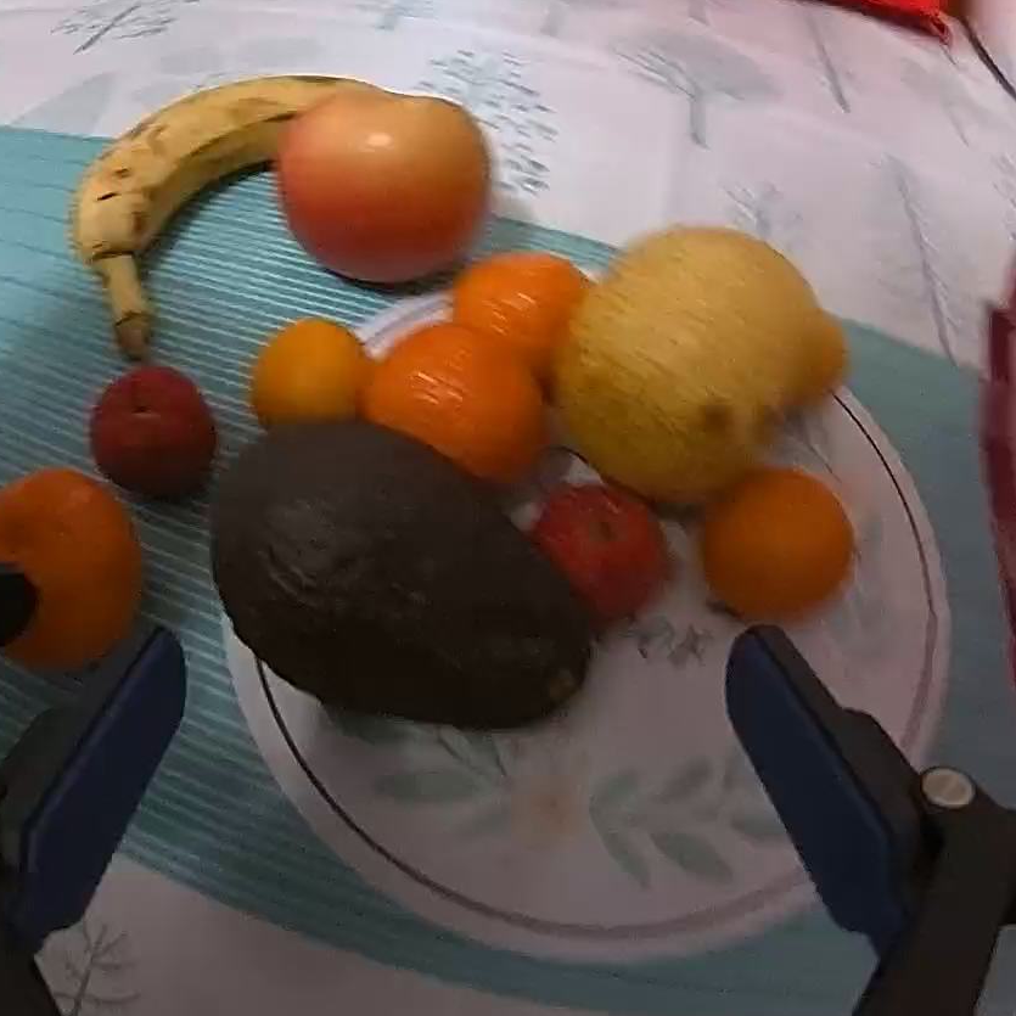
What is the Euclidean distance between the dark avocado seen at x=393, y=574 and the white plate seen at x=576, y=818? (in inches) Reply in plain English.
Roughly 2.9 in.
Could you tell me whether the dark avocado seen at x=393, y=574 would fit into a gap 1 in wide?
No
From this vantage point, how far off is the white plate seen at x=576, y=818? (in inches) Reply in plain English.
Close to 5.8 in.
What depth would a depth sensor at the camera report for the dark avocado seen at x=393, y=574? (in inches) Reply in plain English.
Close to 5.1 in.
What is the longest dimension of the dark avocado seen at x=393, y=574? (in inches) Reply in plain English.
3.2 in or so.
